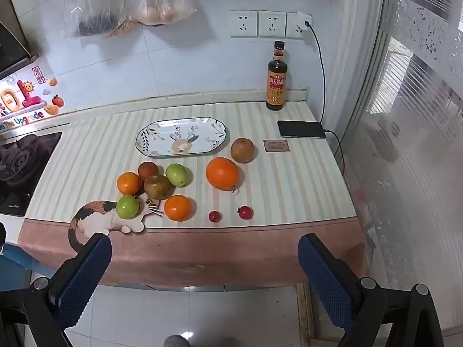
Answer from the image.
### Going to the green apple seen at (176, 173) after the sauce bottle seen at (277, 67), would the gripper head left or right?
Left

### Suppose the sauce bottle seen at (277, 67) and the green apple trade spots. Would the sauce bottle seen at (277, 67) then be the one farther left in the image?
Yes

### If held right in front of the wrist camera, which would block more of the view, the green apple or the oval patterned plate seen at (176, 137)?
The oval patterned plate

